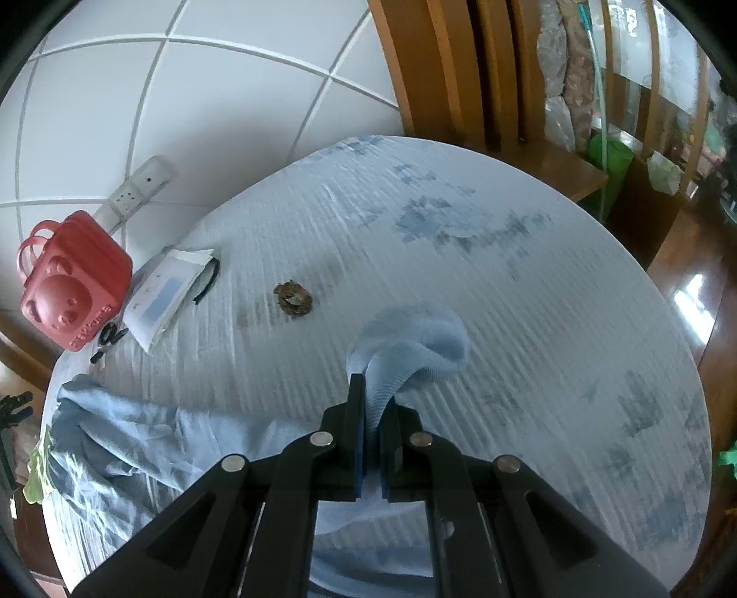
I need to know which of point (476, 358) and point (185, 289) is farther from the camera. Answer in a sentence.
Point (185, 289) lies farther out.
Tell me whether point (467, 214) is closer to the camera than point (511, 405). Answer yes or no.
no
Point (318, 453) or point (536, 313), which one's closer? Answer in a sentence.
Point (318, 453) is closest.
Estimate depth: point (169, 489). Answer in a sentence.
Its depth is about 7.8 in.
